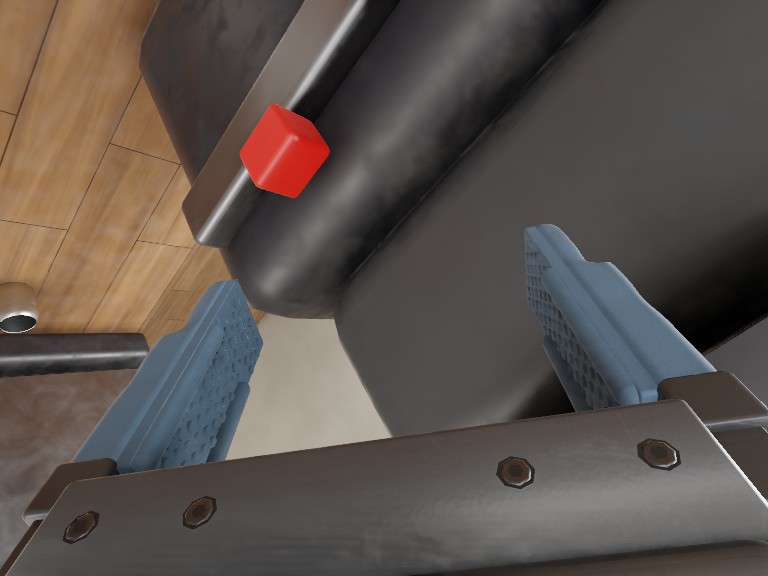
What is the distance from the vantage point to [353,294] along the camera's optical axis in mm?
392

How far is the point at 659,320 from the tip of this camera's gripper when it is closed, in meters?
0.08

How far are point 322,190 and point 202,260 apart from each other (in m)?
2.21

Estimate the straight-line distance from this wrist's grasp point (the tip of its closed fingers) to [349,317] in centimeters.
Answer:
23.8

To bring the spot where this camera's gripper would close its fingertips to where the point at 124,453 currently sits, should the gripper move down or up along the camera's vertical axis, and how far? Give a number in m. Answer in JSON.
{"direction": "down", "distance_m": 0.032}

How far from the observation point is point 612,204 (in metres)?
0.27

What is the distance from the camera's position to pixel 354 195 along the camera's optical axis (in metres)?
0.37

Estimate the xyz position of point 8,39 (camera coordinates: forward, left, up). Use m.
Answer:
(0.568, 0.476, 0.315)

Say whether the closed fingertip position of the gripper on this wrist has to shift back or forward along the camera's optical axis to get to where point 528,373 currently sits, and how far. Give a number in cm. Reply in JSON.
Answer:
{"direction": "forward", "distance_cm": 13.8}

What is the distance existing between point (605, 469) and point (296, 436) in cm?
299.2

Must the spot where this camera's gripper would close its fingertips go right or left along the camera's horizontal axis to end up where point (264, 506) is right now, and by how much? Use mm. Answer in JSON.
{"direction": "left", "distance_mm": 16}

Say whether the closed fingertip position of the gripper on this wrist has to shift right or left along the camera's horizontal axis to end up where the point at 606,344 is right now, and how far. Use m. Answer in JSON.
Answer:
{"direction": "right", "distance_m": 0.044}

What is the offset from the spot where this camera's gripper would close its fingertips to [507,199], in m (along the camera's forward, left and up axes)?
(0.154, -0.085, 0.061)

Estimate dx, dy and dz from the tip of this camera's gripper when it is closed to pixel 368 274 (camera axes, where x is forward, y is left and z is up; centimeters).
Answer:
(23.1, 1.3, 1.2)

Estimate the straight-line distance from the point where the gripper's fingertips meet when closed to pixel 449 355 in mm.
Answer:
186

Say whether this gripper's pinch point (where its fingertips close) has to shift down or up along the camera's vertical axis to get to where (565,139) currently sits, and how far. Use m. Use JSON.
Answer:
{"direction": "up", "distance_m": 0.096}

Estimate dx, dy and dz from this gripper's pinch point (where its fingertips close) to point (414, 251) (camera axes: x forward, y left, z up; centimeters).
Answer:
(19.8, -2.4, 2.9)

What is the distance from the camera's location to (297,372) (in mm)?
2880

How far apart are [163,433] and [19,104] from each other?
30.13 inches

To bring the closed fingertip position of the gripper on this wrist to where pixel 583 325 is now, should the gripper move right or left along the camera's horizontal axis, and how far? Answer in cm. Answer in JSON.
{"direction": "right", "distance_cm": 4.3}
